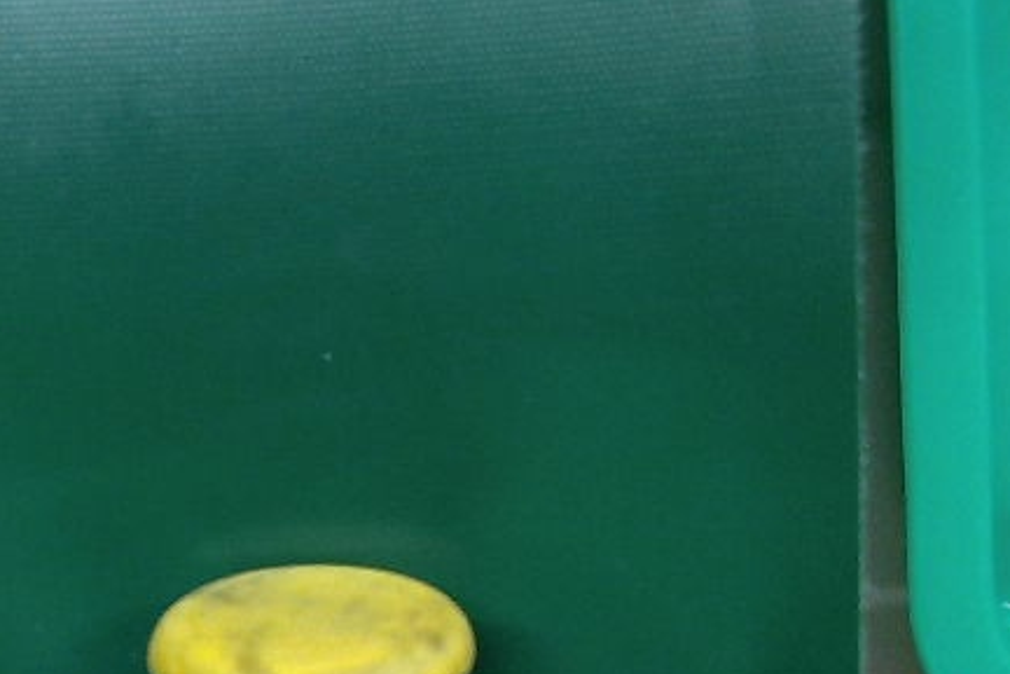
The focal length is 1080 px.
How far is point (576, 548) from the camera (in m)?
0.14
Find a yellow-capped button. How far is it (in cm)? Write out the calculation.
Position in the image: (316, 642)
Opposite edges: (150, 645), (473, 645)
Apparent size = 473 − 150 = 323 px
True size ≈ 4.0 cm
Depth = focal length × true size / apparent size = 1080 × 4.0 / 323 = 13.4 cm
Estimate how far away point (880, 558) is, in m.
0.21
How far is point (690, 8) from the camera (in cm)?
13.4
